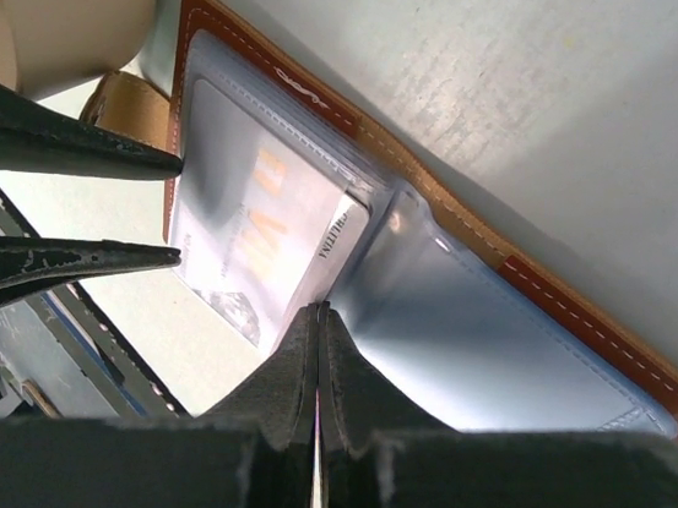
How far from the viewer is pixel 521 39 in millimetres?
89

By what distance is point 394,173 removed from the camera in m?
0.12

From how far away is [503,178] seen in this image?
10.5 cm

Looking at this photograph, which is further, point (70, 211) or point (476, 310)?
point (70, 211)

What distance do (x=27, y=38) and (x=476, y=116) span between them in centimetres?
9.6

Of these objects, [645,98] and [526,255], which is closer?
[645,98]

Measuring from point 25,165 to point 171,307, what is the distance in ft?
0.40

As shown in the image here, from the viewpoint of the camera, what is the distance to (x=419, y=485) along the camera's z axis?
3.1cm

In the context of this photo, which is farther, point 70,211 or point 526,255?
point 70,211

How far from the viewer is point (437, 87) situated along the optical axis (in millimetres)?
104

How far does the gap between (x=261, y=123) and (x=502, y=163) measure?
54mm

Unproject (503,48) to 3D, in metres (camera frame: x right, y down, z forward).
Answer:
(0.028, -0.036, 0.092)

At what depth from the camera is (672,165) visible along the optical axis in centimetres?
8.5

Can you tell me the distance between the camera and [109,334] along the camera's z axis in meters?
0.34

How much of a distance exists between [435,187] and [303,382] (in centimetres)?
4.9

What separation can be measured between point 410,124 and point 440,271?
0.03 metres

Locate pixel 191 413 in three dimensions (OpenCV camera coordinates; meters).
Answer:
(-0.088, 0.096, 0.313)

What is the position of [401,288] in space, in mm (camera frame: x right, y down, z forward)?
(15, 8, 127)

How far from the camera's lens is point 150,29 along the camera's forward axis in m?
0.14

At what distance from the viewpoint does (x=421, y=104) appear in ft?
0.35

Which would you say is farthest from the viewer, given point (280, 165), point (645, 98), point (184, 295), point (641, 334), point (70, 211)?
point (70, 211)

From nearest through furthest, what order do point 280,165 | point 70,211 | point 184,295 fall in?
1. point 280,165
2. point 184,295
3. point 70,211

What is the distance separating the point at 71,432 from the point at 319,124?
9.7 centimetres
